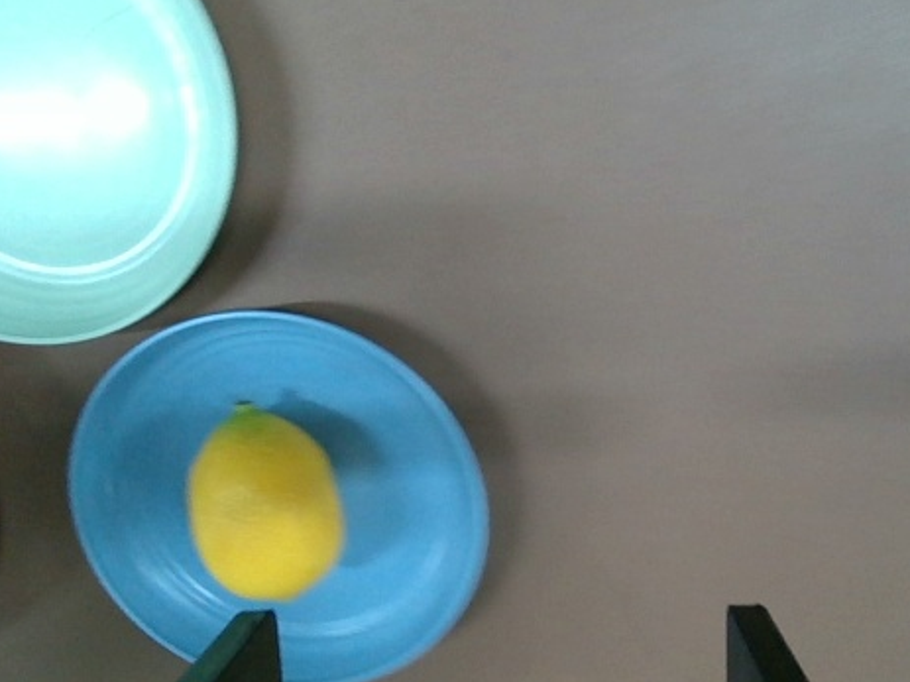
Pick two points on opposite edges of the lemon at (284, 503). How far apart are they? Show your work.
Real size ≈ 6.1 cm
Edges: (189, 503), (341, 503)
Apparent size = 341 - 189 = 152 px
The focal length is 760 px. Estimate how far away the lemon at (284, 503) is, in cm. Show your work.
Distance = focal length × real size / apparent size = 760 × 6.1 / 152 = 30.5 cm
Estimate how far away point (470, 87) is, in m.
0.32
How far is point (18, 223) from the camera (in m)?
0.33
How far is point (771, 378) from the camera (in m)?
0.35
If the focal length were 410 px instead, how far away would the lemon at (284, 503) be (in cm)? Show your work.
Distance = focal length × real size / apparent size = 410 × 6.1 / 152 = 16.5 cm
